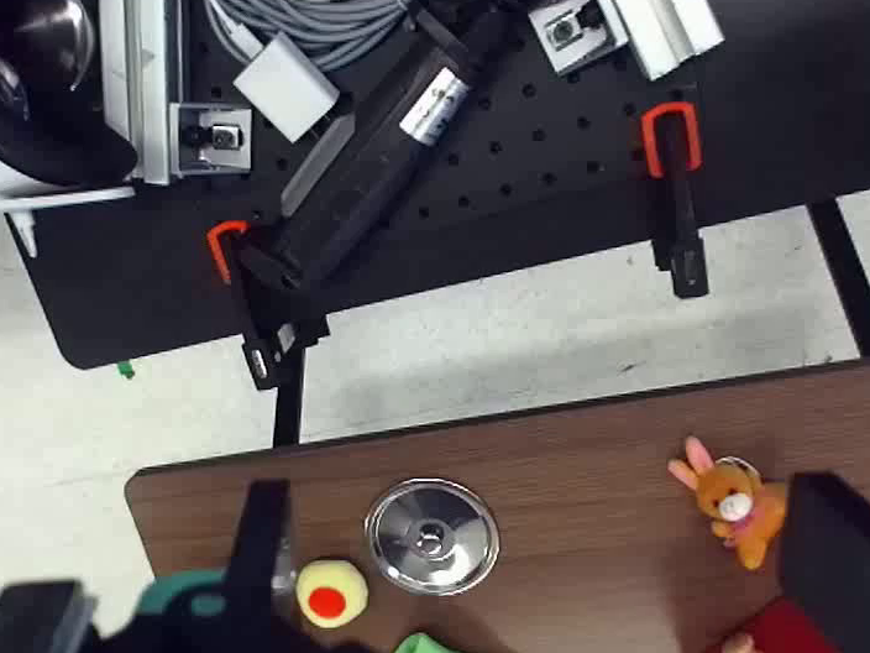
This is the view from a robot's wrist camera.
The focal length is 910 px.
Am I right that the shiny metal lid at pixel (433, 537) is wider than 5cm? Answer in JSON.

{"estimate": true}

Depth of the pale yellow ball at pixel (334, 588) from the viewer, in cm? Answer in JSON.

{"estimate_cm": 66.5}

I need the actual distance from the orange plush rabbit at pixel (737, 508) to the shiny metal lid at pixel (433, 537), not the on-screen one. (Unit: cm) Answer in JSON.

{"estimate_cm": 20.9}

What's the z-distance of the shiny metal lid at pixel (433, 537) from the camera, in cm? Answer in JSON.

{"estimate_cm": 66.2}

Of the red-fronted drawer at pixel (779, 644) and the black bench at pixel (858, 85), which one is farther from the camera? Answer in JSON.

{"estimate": "red-fronted drawer"}

